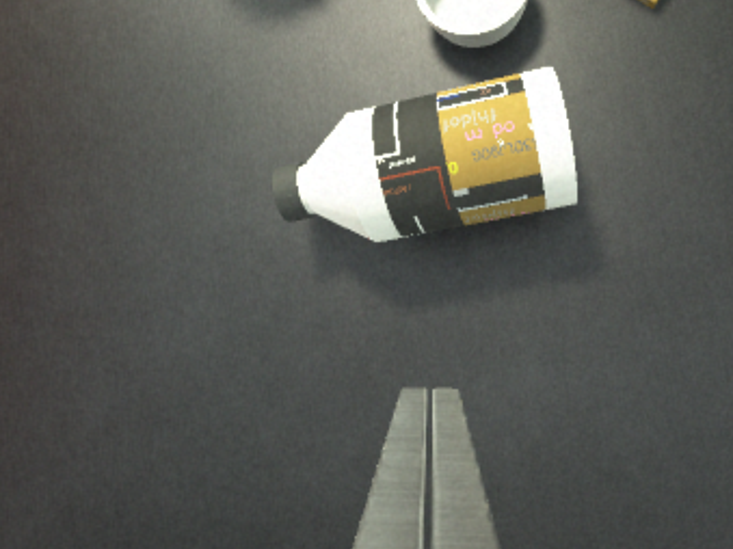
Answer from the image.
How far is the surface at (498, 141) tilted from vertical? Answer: ~81°
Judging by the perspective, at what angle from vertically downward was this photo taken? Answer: ~16°
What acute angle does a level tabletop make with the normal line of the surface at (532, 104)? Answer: ~76°
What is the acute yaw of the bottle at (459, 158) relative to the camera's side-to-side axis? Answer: ~9°
